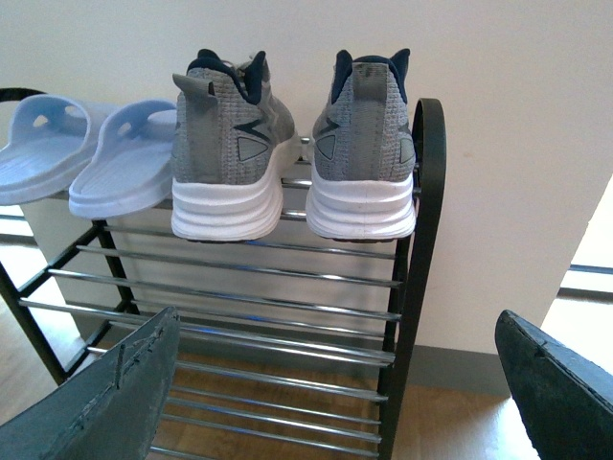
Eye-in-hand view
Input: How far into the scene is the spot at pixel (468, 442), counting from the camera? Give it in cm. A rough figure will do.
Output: 69 cm.
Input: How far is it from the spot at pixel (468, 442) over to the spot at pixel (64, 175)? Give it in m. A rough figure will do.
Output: 0.76 m.
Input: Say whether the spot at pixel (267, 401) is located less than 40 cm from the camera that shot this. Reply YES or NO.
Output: NO.
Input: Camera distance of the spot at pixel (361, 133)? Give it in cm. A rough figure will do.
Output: 26 cm.
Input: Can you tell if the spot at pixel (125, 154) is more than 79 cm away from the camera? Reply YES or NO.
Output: NO.
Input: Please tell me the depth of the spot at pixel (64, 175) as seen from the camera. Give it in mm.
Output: 353 mm.
